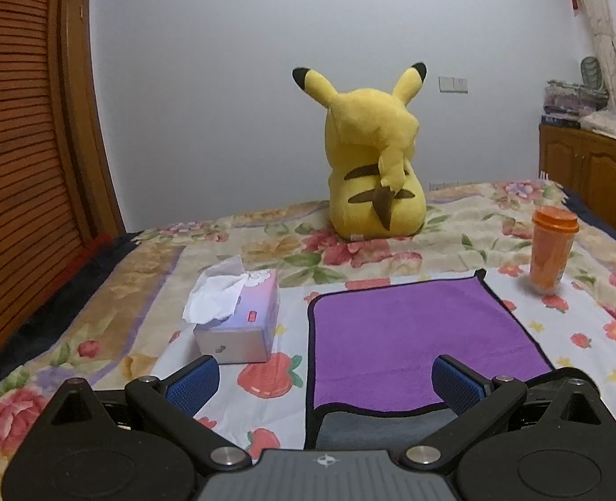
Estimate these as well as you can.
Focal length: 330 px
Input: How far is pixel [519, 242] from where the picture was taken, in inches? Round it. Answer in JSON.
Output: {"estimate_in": 26}
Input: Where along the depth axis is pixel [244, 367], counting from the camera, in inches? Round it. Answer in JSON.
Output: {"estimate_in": 15}
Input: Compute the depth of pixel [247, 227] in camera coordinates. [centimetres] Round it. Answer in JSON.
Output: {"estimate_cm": 95}
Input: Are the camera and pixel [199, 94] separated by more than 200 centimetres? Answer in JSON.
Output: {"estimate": false}
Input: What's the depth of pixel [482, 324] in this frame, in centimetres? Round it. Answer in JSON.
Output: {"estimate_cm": 39}
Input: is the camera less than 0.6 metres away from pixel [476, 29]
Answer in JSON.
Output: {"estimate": false}
